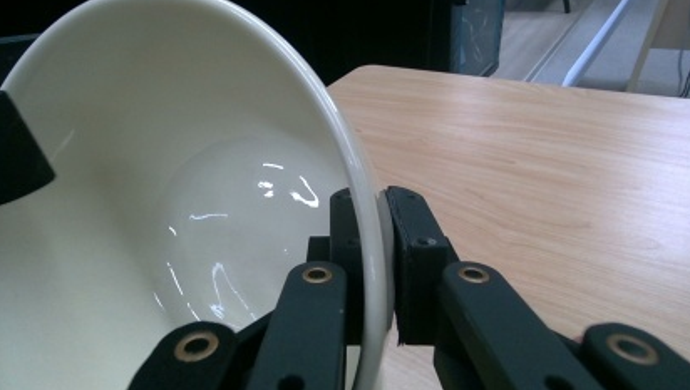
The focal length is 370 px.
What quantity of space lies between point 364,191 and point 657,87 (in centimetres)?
178.1

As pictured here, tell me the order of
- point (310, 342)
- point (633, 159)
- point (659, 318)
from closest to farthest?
1. point (310, 342)
2. point (659, 318)
3. point (633, 159)

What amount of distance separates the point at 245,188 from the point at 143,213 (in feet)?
0.177

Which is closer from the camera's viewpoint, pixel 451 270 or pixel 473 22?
pixel 451 270

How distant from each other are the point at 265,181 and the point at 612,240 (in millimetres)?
254

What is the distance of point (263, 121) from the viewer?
149 millimetres

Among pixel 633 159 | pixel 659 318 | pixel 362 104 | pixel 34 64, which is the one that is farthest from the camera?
pixel 362 104

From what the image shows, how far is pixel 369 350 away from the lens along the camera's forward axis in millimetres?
71

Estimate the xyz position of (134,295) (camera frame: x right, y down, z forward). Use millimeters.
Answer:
(-99, 47, 170)

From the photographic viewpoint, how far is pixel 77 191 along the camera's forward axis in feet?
0.533

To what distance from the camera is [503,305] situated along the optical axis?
0.061m

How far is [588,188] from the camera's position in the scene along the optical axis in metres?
0.308

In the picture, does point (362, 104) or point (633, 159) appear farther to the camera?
point (362, 104)

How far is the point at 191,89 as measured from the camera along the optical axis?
14.9 cm

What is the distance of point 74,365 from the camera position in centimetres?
14.7

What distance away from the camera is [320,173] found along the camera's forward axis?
14.4cm

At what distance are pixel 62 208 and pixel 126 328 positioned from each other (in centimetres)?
6.1

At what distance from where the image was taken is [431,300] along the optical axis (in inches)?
2.93

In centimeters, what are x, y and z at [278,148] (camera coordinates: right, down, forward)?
(-2.8, -2.0, 15.5)

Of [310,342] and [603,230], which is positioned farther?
[603,230]

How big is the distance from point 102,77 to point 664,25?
5.455 ft

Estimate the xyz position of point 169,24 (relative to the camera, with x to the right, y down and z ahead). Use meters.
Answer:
(-0.052, -0.051, 0.108)

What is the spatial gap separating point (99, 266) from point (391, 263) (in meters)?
0.151
